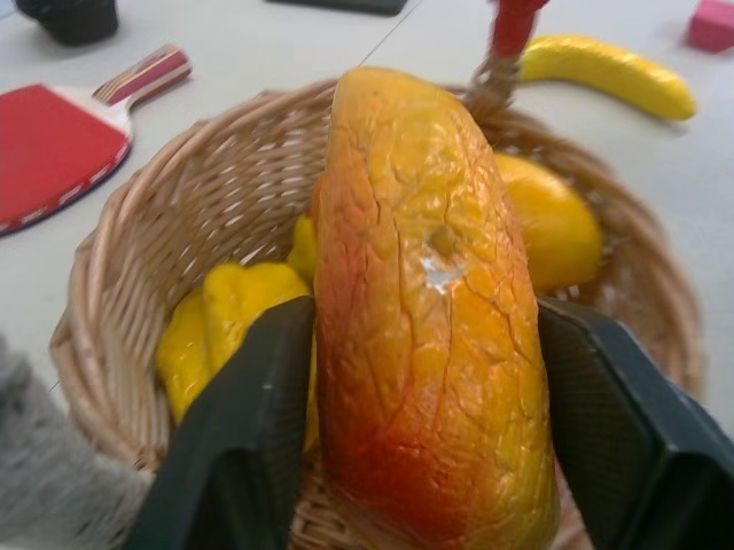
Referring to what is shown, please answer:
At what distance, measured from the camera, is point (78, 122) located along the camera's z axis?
1.105 feet

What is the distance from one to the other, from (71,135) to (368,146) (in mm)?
327

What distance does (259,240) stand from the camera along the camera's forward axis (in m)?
0.223

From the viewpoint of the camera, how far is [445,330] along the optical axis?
2.92 inches

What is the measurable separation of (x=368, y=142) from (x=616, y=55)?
37.2cm

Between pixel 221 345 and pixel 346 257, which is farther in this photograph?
pixel 221 345

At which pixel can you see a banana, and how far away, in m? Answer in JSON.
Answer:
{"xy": [608, 75], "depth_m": 0.374}

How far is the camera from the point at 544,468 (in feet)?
0.240

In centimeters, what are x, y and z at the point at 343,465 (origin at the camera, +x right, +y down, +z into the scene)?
(-0.4, 3.1, 7.5)

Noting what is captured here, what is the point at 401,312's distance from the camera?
2.99 inches

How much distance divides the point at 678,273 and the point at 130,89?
0.391m

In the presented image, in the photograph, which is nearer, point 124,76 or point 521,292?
point 521,292

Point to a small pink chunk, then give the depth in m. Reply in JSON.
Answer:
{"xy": [711, 24], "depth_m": 0.412}

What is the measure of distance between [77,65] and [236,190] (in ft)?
1.107

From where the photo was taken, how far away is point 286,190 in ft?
0.718

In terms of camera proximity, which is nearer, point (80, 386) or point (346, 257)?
point (346, 257)

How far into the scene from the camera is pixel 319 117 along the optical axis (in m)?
0.208

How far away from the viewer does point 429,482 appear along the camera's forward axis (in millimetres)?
68

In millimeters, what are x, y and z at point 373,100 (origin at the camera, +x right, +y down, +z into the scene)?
(2, -38, 98)
